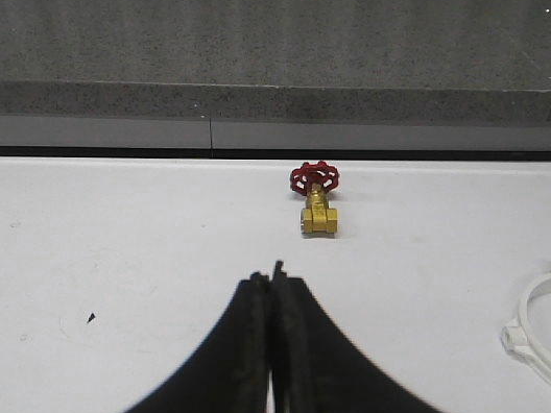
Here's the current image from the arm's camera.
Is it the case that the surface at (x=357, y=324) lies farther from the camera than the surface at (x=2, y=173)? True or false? False.
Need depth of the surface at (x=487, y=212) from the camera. Maybe 0.540 m.
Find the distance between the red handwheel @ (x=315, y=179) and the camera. Estimated at 0.528 m.
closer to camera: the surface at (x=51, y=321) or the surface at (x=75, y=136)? It's the surface at (x=51, y=321).
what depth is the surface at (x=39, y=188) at It's about 0.548 m away.
